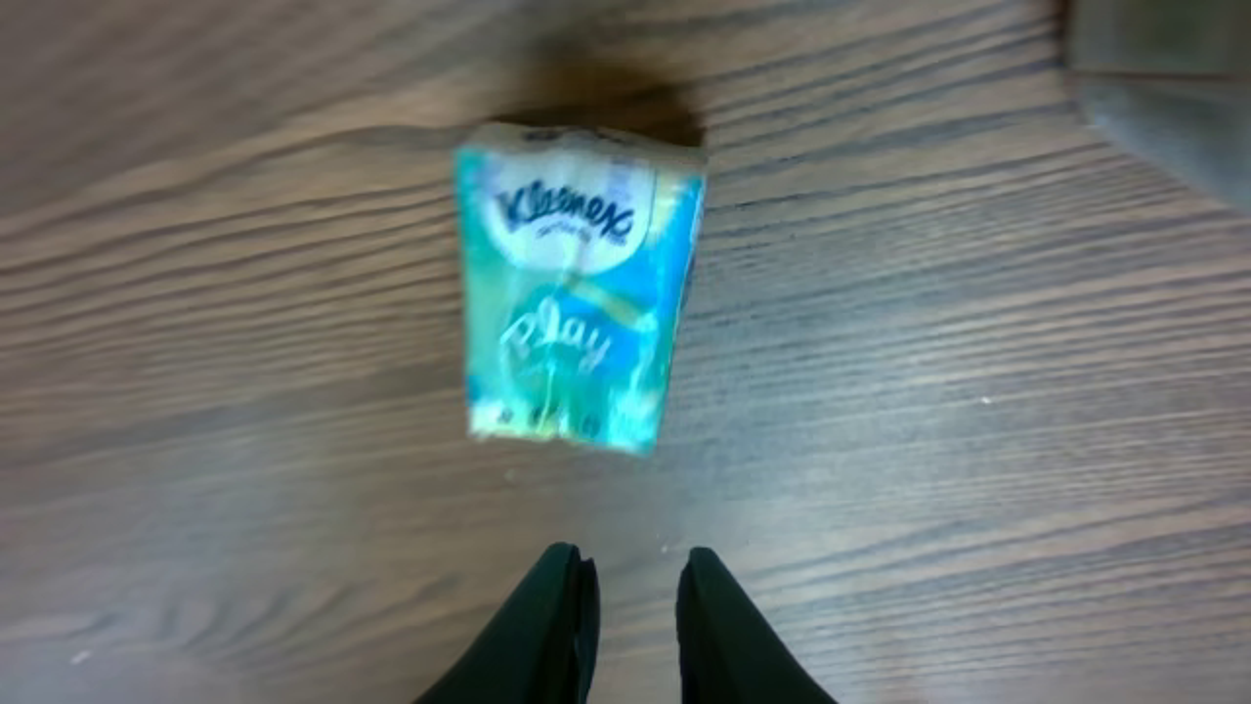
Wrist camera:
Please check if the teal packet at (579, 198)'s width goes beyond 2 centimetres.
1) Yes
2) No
1
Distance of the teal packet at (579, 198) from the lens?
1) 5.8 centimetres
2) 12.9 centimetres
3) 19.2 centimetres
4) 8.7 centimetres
2
